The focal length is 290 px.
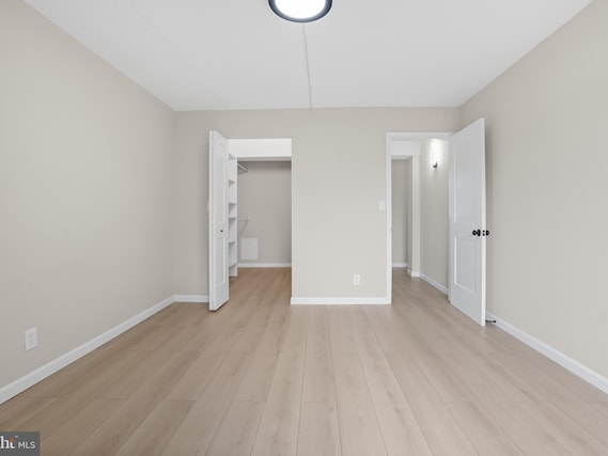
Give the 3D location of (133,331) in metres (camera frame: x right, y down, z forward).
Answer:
(-1.58, 0.96, 2.70)

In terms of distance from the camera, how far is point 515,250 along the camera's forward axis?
252 centimetres

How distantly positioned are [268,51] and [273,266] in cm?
459

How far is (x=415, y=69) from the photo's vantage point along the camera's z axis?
8.54ft

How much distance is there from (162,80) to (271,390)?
289cm

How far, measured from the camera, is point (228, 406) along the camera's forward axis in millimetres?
1569

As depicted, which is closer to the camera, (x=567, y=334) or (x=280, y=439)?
(x=280, y=439)

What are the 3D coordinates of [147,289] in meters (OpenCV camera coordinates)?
(-1.65, 0.66, 3.10)

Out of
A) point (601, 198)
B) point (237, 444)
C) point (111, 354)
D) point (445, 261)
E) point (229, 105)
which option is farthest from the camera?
point (445, 261)

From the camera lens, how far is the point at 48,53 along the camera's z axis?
1944mm

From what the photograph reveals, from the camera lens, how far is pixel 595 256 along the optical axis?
1.78 metres

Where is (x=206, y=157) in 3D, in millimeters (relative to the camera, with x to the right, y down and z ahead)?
(-1205, -873, 3620)

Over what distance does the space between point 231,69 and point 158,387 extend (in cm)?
255

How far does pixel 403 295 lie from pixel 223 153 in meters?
2.95

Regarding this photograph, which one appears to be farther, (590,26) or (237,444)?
(590,26)

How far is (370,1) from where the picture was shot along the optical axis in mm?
1791

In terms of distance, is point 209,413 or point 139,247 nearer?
point 209,413

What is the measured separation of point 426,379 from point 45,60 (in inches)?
126

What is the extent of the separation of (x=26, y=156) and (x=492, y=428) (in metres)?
2.97

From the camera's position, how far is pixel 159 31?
2.10m

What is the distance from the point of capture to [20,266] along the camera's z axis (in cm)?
176

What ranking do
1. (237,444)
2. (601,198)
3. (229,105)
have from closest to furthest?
1. (237,444)
2. (601,198)
3. (229,105)

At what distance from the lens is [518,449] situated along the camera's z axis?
1253 mm
